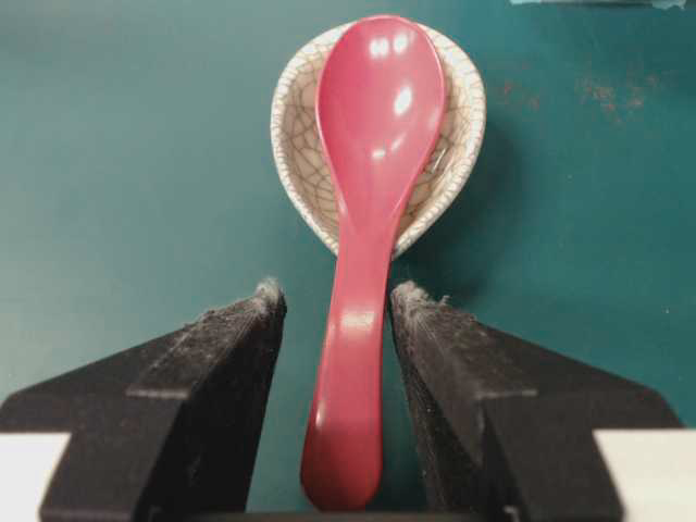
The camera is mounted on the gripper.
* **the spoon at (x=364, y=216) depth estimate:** 18.8 centimetres
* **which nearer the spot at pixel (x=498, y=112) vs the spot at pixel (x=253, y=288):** the spot at pixel (x=253, y=288)
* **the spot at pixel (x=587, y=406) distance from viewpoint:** 8.2 centimetres
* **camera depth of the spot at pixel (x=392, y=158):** 20.3 centimetres
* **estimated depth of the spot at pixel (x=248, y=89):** 25.4 centimetres
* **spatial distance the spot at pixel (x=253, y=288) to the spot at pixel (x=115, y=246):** 4.8 centimetres
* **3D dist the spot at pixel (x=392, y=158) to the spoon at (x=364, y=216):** 2.5 centimetres
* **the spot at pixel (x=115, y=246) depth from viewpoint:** 22.0 centimetres
